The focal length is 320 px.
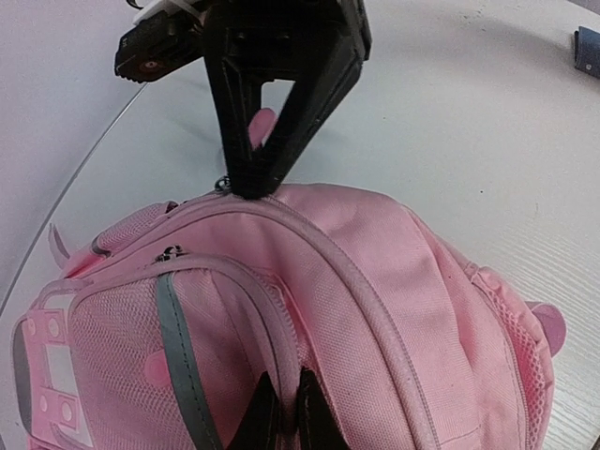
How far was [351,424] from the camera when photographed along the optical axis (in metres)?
0.09

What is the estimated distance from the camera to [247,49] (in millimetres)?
128

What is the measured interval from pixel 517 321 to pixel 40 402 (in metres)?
0.31

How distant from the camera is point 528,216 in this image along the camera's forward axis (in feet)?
0.69

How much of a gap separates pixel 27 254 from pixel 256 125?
21.82 inches

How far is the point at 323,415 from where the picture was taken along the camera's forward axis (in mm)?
67

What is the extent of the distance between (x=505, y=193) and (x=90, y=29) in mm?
585

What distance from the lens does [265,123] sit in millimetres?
147

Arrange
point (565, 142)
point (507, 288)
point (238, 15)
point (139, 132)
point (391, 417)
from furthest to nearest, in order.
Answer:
1. point (139, 132)
2. point (565, 142)
3. point (507, 288)
4. point (238, 15)
5. point (391, 417)

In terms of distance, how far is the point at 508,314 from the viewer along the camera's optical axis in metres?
0.16

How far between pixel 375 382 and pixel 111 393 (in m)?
0.13

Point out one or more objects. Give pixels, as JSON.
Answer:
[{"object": "student bag", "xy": [394, 281]}]

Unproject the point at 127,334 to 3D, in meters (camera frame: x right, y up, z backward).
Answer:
(-0.080, -0.055, -0.133)

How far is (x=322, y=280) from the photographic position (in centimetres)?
10.6

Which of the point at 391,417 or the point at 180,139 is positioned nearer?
the point at 391,417

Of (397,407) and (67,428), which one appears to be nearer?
(397,407)

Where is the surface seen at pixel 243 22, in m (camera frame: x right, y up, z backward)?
(-0.021, 0.085, -0.119)

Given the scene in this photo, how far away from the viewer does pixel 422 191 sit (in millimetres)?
250
